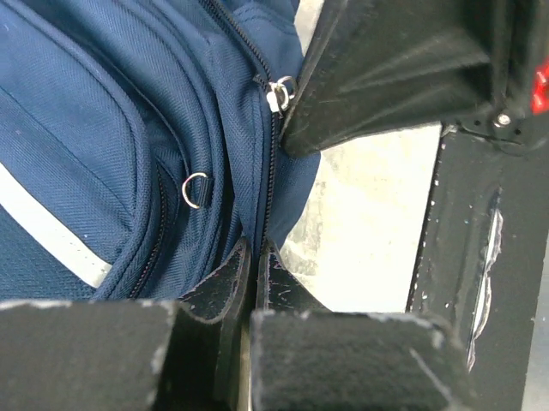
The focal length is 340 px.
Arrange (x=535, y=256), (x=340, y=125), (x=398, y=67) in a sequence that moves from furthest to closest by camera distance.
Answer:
1. (x=535, y=256)
2. (x=340, y=125)
3. (x=398, y=67)

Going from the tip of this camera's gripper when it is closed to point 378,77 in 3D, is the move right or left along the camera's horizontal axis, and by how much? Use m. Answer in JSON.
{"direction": "right", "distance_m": 0.042}

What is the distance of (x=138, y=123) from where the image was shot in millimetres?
116

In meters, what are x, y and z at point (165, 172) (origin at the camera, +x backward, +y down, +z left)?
(-0.126, -0.013, 0.041)

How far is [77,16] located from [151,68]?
0.039m

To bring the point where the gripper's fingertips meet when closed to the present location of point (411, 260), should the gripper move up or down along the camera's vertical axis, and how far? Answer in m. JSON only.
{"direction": "down", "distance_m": 0.034}

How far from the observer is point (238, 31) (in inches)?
5.13

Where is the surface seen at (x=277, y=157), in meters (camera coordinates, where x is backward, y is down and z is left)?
(-0.141, -0.021, -0.002)

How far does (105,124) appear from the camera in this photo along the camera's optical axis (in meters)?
0.117

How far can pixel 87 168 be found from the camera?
0.118 meters

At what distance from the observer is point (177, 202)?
0.127 metres

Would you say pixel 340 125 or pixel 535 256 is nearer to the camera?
pixel 340 125

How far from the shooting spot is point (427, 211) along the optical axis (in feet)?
1.089

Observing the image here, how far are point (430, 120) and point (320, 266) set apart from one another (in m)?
0.225

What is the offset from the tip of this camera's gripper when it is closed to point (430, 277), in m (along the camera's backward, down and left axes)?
(-0.175, 0.051, -0.158)

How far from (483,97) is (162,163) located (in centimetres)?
11.6

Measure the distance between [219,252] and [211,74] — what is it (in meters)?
0.068

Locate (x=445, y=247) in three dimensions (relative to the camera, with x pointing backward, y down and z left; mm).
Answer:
(-326, 38, -168)

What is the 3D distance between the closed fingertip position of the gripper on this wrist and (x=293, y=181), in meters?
0.033

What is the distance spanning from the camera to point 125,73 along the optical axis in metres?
0.129

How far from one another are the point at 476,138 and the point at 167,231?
0.330m

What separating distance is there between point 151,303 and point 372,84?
0.361ft

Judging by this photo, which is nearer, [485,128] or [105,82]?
[105,82]

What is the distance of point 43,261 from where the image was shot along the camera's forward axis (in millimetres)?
118

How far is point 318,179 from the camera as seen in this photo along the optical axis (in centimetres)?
33.7

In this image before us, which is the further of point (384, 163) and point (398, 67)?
point (384, 163)

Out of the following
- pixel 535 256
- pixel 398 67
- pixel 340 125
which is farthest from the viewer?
pixel 535 256
